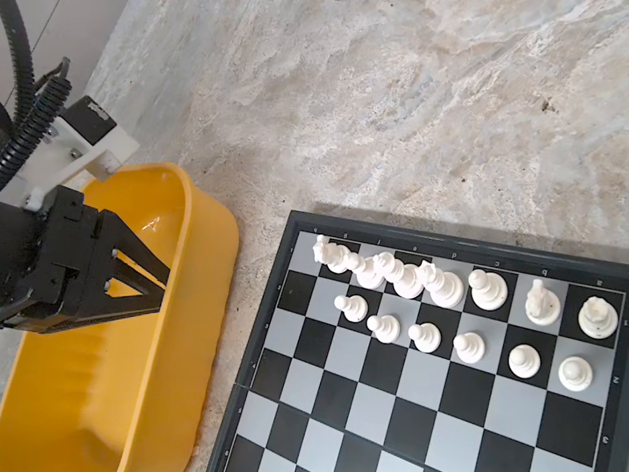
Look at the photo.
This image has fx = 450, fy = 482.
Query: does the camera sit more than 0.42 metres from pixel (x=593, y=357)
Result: no
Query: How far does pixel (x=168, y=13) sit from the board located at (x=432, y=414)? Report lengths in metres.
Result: 0.56 metres
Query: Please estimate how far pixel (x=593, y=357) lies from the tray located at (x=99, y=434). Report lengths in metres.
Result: 0.41 metres
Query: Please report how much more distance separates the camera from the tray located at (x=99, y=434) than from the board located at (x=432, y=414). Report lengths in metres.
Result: 0.18 metres
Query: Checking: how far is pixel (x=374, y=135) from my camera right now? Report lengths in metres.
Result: 0.36 metres
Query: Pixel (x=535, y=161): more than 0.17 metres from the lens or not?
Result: yes
